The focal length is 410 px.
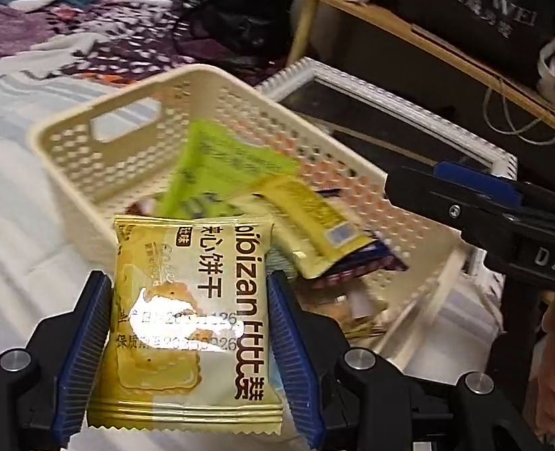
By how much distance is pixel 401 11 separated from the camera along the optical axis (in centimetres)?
66.6

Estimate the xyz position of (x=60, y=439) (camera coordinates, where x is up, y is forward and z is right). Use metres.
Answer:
(-0.040, 0.059, -0.036)

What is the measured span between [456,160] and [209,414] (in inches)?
23.08

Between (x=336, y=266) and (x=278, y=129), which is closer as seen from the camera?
(x=336, y=266)

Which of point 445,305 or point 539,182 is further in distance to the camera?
point 539,182

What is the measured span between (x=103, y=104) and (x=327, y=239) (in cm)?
20.6

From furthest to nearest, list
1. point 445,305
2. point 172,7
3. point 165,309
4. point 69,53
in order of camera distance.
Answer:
point 172,7 > point 69,53 > point 445,305 > point 165,309

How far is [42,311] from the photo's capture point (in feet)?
0.896

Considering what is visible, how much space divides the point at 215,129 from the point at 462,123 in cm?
84.7

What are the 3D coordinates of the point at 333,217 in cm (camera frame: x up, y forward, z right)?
(0.4, 24.8, 3.4)

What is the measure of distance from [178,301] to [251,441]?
191mm

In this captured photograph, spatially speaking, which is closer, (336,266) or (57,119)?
(336,266)

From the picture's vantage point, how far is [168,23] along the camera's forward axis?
89.5cm

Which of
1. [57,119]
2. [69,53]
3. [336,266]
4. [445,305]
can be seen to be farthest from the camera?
[69,53]

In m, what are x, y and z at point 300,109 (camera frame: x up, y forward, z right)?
(0.168, 0.592, 0.037)

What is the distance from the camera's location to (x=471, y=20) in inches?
22.46

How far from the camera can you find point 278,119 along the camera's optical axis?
34.6cm

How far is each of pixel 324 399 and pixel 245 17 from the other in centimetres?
87.0

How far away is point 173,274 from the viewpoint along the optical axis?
11.8cm

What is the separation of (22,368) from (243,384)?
0.191ft

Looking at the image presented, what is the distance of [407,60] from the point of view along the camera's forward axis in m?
0.920

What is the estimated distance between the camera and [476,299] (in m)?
0.382

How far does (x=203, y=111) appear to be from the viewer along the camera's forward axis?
0.391m
